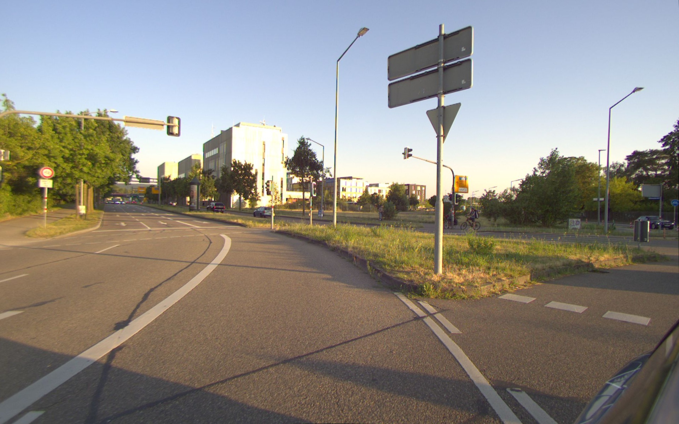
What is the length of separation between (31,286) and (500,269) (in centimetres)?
940

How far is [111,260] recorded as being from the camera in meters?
10.1

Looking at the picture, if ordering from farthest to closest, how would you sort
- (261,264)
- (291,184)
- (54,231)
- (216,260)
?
(291,184), (54,231), (216,260), (261,264)

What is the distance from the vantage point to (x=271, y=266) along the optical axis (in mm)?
8904

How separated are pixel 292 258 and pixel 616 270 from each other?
8.54 metres

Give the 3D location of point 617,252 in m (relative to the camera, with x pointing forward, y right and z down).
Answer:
(11.10, 8.93, 1.36)

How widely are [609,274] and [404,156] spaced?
62.5 ft

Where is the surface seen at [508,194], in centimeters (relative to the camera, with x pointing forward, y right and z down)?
(3563, 1756, -136)

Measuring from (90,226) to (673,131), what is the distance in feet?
269

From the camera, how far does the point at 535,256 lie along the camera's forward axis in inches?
384

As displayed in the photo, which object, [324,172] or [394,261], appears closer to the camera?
[394,261]

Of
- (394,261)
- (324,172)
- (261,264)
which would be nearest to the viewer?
(394,261)

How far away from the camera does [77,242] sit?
15.0m

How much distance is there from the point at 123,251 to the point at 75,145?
72.7ft

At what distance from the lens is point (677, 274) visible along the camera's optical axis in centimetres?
845

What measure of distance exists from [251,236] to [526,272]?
12512mm

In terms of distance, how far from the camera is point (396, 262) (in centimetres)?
813

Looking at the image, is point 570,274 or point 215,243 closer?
point 570,274

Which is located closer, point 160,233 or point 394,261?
point 394,261

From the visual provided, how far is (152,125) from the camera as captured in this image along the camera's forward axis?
57.7ft

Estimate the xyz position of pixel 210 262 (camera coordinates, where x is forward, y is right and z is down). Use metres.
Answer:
(9.68, -3.43, 1.44)

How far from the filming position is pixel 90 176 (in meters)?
29.6

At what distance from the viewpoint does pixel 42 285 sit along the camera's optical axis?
686 cm
